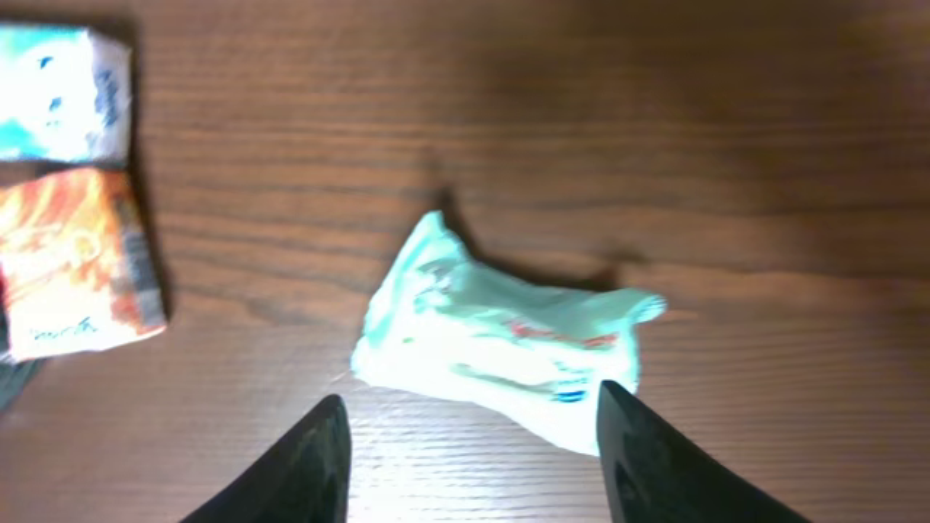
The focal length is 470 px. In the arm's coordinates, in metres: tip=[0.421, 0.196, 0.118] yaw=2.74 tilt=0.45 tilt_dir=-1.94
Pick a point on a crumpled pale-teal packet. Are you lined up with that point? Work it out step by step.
Crumpled pale-teal packet: at (500, 334)
Spot straight below the gripper: (464, 354)
Gap right in the picture ≈ 0.014 m
Gap up in the picture ≈ 0.008 m
Picture right, in the arm's axes = (cos(yaw), sin(yaw)) = (cos(2.74), sin(2.74)) = (-0.920, 0.391)
Picture up, in the arm's axes = (-sin(yaw), cos(yaw)) = (-0.391, -0.920)
Move = gap right × picture right + gap up × picture up = 0.014 × (-0.920, 0.391) + 0.008 × (-0.391, -0.920) = (-0.016, -0.002) m
Goal = tip + move = (0.421, 0.196) + (-0.016, -0.002) = (0.405, 0.194) m
Length of the move = √((-0.016)² + (-0.002)²) = 0.016 m
Lined up (within 0.02 m)? 0.016 < 0.02, so yes
